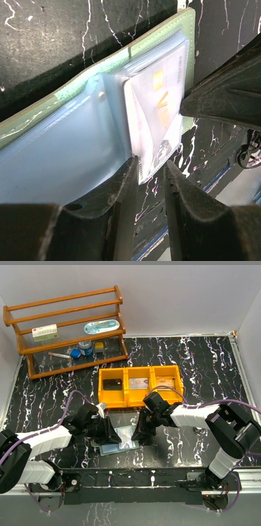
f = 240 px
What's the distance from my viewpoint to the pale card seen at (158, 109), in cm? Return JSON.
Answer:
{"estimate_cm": 15.1}
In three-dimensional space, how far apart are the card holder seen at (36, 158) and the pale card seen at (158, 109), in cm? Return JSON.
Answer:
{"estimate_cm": 7.7}
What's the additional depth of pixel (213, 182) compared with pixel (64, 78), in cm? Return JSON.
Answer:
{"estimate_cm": 23.5}
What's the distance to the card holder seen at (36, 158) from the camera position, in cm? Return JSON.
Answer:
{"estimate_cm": 11.5}
